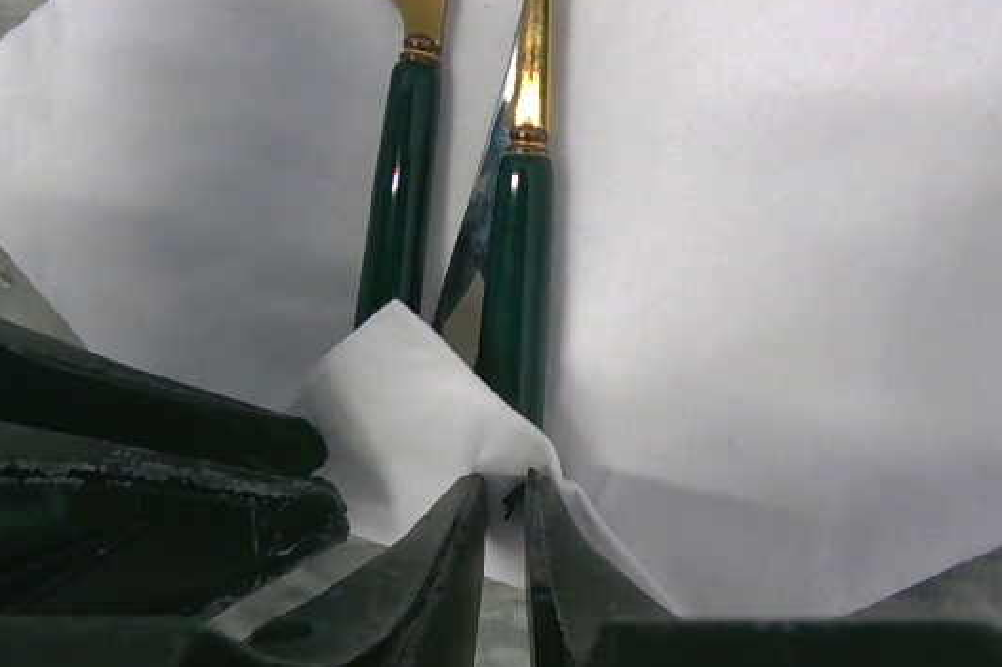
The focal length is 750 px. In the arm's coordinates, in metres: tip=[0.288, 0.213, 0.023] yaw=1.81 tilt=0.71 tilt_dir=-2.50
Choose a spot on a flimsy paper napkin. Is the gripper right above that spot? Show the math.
Flimsy paper napkin: at (820, 233)
Where the gripper would land: (504, 490)
Error right in the picture ≈ 0.055 m
Error up in the picture ≈ 0.050 m
Picture right, in the arm's axes = (cos(yaw), sin(yaw)) = (cos(1.81), sin(1.81)) = (-0.237, 0.972)
Picture up, in the arm's axes = (-sin(yaw), cos(yaw)) = (-0.972, -0.237)
Move = error right × picture right + error up × picture up = 0.055 × (-0.237, 0.972) + 0.050 × (-0.972, -0.237) = (-0.062, 0.042) m
Target = tip + move = (0.288, 0.213) + (-0.062, 0.042) = (0.226, 0.255) m
Length of the move = √((-0.062)² + 0.042²) = 0.075 m
Lined up (within 0.02 m)? 0.075 ≥ 0.02, so no
